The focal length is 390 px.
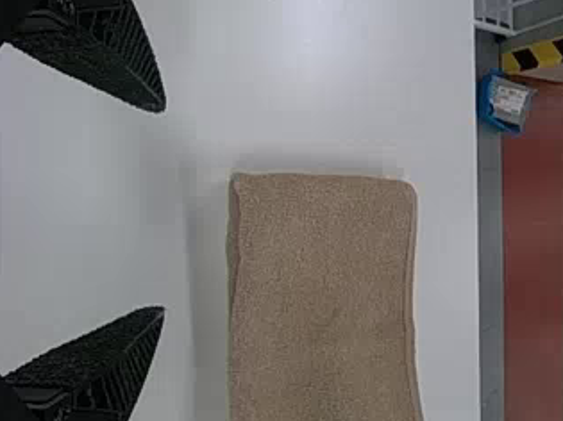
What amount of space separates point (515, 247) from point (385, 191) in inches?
84.06

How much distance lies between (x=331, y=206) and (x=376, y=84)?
133 mm

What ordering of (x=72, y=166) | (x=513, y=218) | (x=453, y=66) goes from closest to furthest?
(x=72, y=166) < (x=453, y=66) < (x=513, y=218)

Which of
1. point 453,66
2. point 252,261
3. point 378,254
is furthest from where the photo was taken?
point 453,66

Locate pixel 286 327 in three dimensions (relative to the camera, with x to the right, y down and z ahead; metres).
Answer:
(0.005, 0.091, 0.303)

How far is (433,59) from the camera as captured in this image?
398 millimetres

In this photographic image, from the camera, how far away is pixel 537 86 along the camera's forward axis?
6.910 feet

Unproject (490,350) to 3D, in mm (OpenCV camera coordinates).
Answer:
(1121, 754, 1970)

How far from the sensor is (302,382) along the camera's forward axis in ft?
1.023

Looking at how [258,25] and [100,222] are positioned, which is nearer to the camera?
[100,222]

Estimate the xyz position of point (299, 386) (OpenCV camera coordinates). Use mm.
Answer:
(15, 142, 311)

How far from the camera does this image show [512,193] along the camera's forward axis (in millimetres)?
2011

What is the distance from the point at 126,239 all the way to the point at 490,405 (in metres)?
2.374

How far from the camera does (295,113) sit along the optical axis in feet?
1.036

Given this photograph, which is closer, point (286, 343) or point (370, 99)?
point (286, 343)

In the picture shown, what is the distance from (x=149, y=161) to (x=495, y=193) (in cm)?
205.7

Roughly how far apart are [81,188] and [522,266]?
243.1cm

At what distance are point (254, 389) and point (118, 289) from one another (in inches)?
4.86

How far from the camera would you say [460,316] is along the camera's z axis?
0.446 metres

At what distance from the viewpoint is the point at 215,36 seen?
279 millimetres

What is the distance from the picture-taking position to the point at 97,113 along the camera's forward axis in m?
0.245

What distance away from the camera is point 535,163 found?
2142 millimetres

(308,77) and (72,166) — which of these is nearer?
(72,166)
